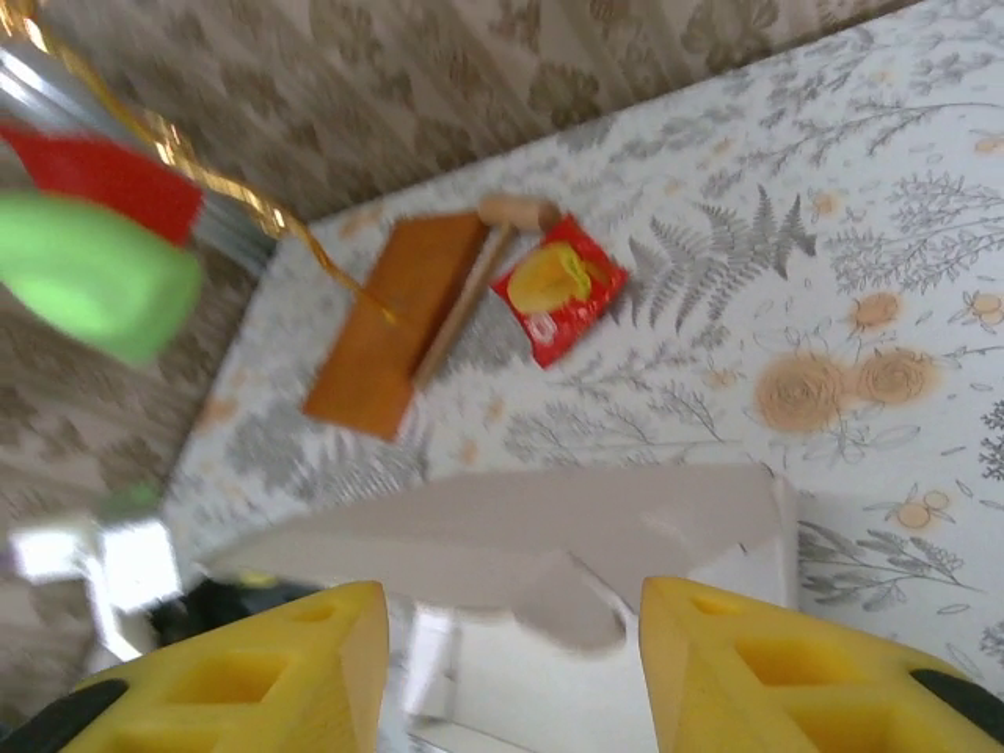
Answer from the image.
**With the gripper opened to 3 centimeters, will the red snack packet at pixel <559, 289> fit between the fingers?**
no

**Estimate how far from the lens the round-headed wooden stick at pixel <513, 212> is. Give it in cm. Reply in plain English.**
It's roughly 48.6 centimeters from the lens.

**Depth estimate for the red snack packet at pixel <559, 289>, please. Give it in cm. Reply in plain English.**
That's 43.0 centimeters.

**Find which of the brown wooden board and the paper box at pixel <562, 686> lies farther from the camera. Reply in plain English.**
That's the brown wooden board.

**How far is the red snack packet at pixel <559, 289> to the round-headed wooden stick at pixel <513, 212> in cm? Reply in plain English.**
Around 9.4 centimeters, point to point.

